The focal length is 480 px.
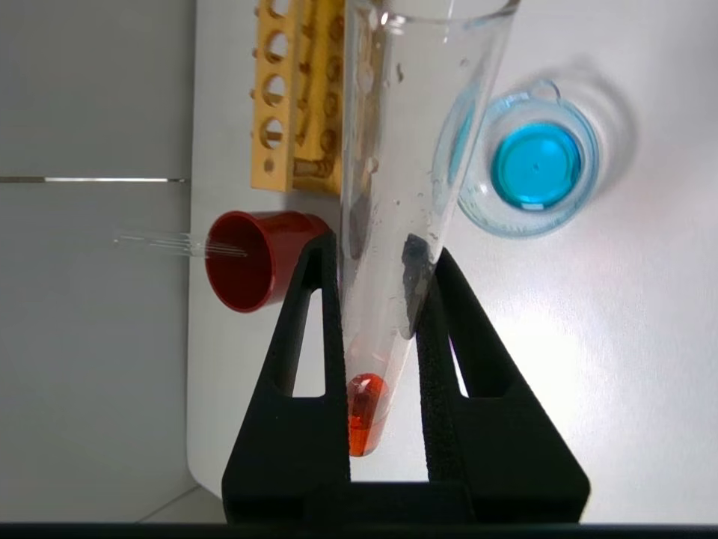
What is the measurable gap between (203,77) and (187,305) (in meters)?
0.263

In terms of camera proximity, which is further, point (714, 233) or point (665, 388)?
point (665, 388)

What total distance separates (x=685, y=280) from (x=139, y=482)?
0.598 meters

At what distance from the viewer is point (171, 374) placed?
22.88 inches

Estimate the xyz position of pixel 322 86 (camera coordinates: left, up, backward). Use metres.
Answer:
(0.031, 0.153, -0.402)

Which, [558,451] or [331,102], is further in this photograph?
[331,102]

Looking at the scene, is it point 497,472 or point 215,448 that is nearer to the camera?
point 497,472

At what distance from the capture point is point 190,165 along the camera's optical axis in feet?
1.769

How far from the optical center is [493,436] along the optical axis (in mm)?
75

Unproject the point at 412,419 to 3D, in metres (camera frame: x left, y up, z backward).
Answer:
(-0.046, -0.130, -0.421)

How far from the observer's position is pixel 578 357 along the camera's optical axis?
1.108ft

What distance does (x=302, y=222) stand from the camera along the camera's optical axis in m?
0.408

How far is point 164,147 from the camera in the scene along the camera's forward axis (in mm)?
508

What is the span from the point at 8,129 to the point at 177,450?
1.391 ft

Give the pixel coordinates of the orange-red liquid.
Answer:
(366, 418)

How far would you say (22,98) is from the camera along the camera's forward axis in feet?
1.280

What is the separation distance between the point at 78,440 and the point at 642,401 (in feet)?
1.714

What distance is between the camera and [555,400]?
351mm
